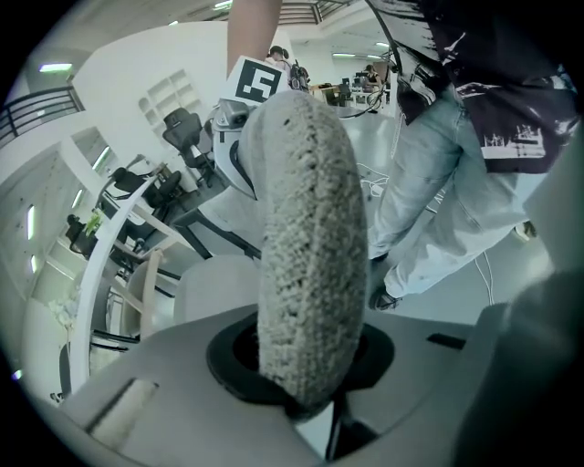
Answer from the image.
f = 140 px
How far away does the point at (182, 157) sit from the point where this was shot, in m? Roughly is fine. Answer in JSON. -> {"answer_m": 1.55}
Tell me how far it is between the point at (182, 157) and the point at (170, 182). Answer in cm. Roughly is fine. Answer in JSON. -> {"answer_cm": 49}
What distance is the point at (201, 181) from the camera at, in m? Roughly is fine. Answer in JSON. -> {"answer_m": 2.10}
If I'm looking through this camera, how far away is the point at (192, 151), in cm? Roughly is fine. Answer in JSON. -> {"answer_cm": 145}
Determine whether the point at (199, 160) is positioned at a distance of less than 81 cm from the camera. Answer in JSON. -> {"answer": false}
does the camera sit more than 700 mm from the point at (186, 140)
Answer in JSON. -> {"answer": true}
